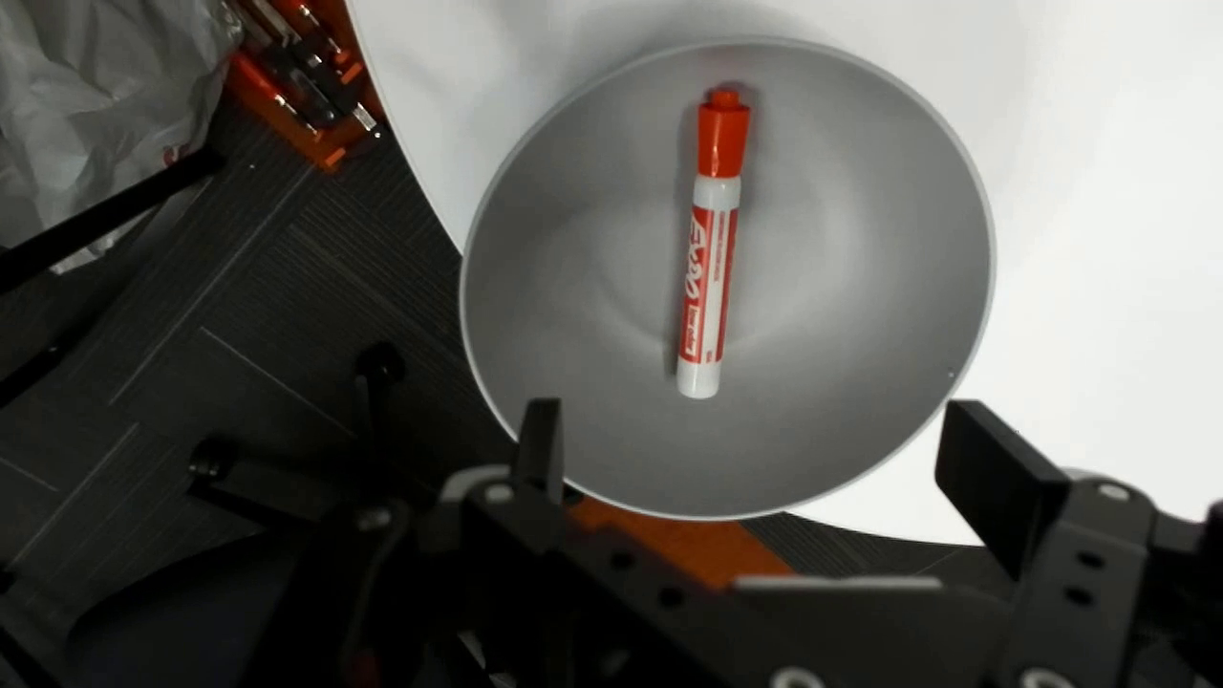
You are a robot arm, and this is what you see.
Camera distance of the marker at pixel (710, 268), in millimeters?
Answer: About 266 mm.
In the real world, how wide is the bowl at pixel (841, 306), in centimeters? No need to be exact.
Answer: About 17 cm, judging by the image.
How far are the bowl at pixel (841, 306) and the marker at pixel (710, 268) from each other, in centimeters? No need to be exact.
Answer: It's about 6 cm.
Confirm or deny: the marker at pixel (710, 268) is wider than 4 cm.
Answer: no
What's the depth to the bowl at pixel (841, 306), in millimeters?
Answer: The bowl at pixel (841, 306) sits about 286 mm away.
